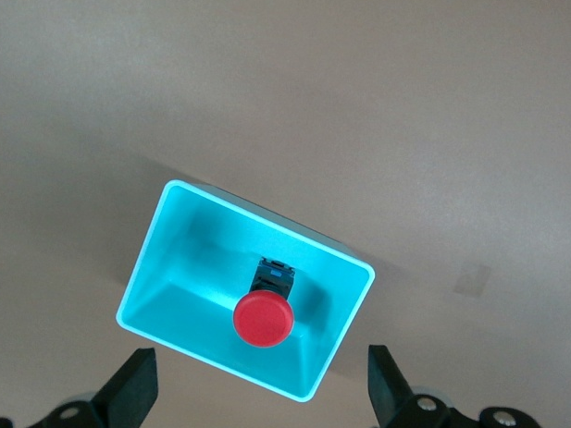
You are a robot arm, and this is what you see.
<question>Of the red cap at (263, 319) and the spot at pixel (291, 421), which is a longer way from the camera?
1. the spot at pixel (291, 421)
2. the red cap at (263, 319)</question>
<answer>1.</answer>
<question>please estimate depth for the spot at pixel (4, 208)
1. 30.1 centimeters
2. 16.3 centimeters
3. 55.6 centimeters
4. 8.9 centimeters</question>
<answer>1.</answer>
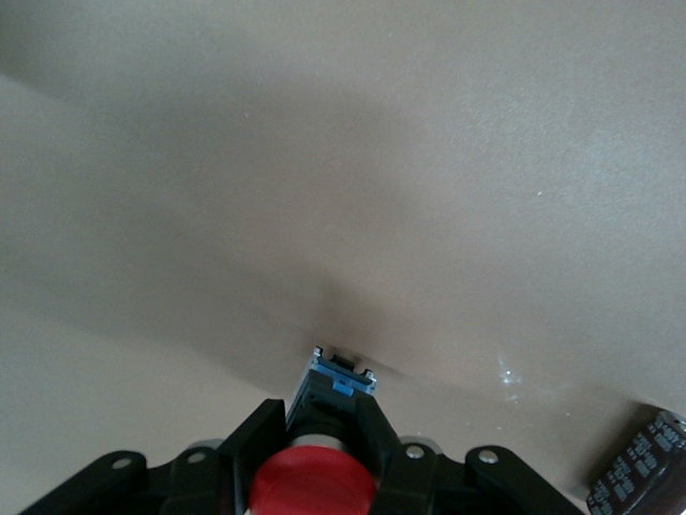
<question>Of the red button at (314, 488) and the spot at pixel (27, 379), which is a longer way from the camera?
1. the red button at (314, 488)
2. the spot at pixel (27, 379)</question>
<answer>2.</answer>
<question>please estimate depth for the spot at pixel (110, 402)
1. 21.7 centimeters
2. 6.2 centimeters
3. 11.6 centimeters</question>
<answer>1.</answer>
